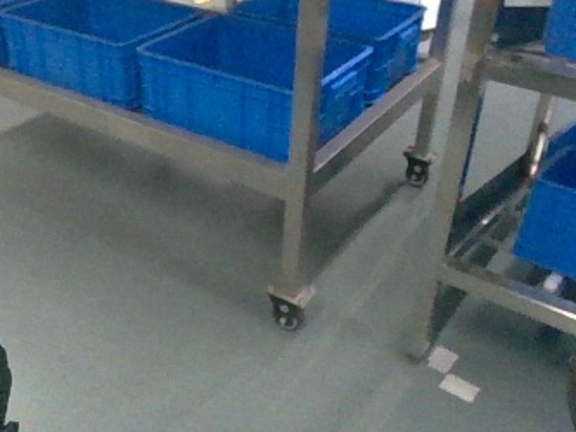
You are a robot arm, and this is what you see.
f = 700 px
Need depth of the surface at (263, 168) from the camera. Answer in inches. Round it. It's about 55 in away.
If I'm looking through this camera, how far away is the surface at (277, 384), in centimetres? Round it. That's 143 cm.
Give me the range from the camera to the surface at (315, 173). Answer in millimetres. The depth is 1383 mm.
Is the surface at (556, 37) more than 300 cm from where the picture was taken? no
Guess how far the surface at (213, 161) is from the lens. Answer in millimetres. About 1452 mm from the camera.
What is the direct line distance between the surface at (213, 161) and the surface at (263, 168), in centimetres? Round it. ~12 cm
